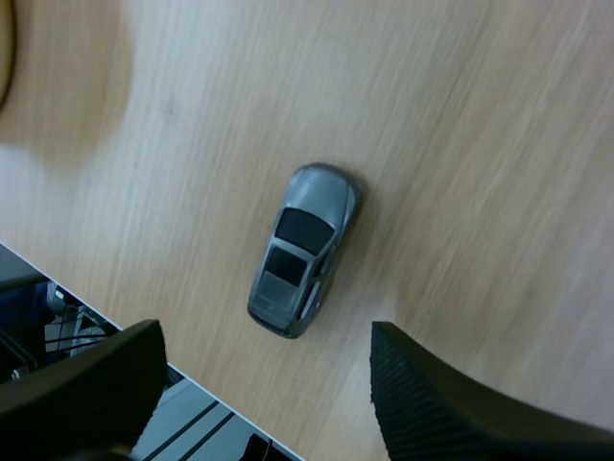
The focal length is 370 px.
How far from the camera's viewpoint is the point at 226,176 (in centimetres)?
16.3

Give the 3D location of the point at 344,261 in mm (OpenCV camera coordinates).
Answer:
(14, 11, 146)

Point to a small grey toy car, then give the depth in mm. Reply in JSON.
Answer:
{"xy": [305, 248], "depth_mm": 132}

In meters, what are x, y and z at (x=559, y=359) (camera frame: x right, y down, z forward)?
(0.081, 0.041, 0.119)

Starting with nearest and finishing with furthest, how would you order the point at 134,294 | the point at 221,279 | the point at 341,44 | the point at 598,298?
the point at 598,298
the point at 341,44
the point at 221,279
the point at 134,294

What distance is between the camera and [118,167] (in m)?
0.190

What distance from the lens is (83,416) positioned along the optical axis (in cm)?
7.6

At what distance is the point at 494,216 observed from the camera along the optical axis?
0.122 metres

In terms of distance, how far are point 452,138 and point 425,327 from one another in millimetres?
67

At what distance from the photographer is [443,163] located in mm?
126

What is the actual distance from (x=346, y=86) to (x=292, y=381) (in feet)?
0.407

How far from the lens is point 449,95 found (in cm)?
12.2

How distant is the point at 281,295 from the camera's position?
0.448ft

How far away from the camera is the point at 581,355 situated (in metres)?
0.116

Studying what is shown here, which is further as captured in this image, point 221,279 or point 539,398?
point 221,279

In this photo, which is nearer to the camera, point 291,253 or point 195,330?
point 291,253

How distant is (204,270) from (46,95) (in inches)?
5.48

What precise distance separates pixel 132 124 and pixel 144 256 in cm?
6.6
